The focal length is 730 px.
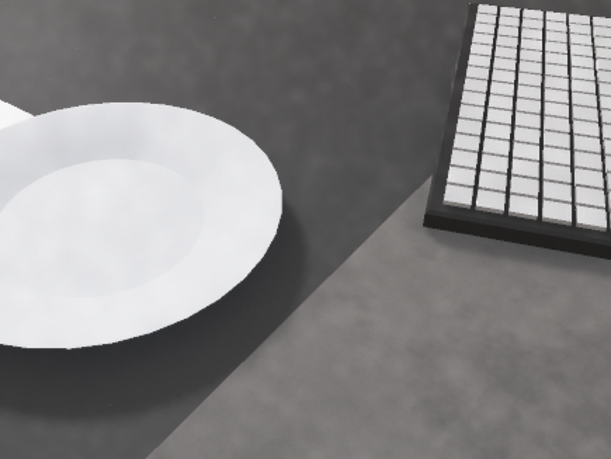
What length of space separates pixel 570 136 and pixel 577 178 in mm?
51

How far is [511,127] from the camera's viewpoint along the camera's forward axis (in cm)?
50.5

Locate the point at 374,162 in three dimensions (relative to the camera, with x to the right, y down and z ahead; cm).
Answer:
(4.7, -4.6, 49.6)

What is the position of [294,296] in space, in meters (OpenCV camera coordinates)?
(-0.006, 0.037, 0.401)

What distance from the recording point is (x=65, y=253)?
41.7cm

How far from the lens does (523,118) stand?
50.8 centimetres

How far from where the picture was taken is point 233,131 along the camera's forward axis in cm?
48.7

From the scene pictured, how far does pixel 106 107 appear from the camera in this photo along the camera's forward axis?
1.666 ft

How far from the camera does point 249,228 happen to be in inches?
16.57

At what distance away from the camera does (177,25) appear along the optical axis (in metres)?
0.645

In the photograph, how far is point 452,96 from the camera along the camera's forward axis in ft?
1.753

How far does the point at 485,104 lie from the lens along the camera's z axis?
0.526m

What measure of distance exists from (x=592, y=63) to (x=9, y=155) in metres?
0.433

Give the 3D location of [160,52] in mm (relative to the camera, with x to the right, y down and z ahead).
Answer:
(-122, -150, 608)
